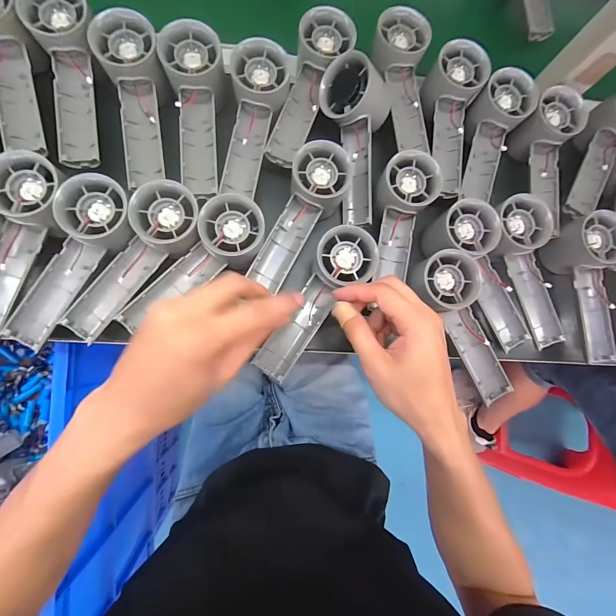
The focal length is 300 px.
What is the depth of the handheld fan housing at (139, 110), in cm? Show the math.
Opposite edges: (113, 7), (160, 178)
Physical size ~ 16.9 cm
Size in pixels = sqrt((160 - 113)**2 + (178 - 7)**2) = 177 px
Depth = focal length * physical size / size in pixels = 300 * 16.9 / 177 = 28.6 cm
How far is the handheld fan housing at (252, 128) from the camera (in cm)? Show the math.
Opposite edges: (262, 37), (250, 197)
Physical size ~ 16.1 cm
Size in pixels = sqrt((262 - 250)**2 + (197 - 37)**2) = 160 px
Depth = focal length * physical size / size in pixels = 300 * 16.1 / 160 = 30.2 cm
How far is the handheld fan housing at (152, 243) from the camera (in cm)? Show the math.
Opposite edges: (179, 183), (89, 343)
Physical size ~ 16.6 cm
Size in pixels = sqrt((179 - 89)**2 + (343 - 183)**2) = 184 px
Depth = focal length * physical size / size in pixels = 300 * 16.6 / 184 = 27.1 cm
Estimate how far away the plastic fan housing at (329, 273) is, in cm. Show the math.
Opposite edges: (363, 228), (276, 382)
Physical size ~ 17.1 cm
Size in pixels = sqrt((363 - 276)**2 + (382 - 228)**2) = 177 px
Depth = focal length * physical size / size in pixels = 300 * 17.1 / 177 = 29.0 cm
